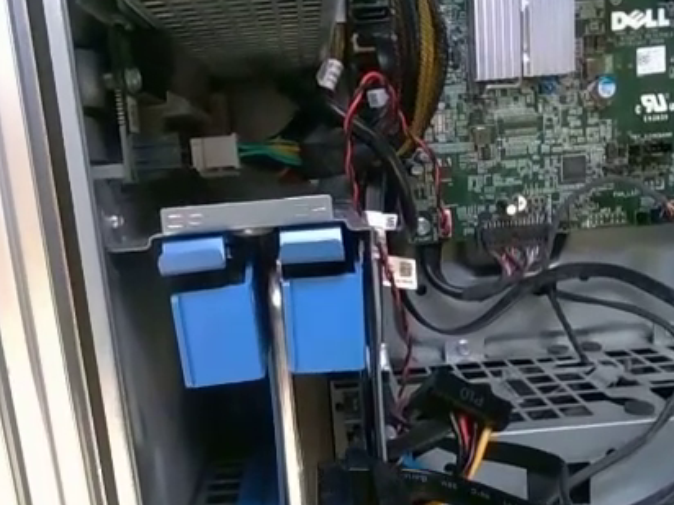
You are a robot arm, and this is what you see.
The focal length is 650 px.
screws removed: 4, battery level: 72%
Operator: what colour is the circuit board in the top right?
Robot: the circuit board is green.
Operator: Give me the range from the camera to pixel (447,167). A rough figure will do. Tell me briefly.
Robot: It's 30 cm away.
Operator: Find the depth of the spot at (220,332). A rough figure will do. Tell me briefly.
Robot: Estimated at 17 cm.
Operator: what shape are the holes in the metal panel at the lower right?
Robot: many of the holes are roughly rectangular slots.
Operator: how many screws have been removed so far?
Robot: 4 screws have been removed so far.
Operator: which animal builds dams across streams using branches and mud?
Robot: beavers build dams out of branches and mud.
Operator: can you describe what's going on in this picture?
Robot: it's a view inside an open dell computer case, with a circuit board at the top right and two plastic latch-like parts in a metal bay on the left. several cables run across the case, and there's a slotted metal panel near the bottom right.
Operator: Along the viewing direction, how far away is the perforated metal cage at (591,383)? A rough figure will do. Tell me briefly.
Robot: Approximately 28 cm.
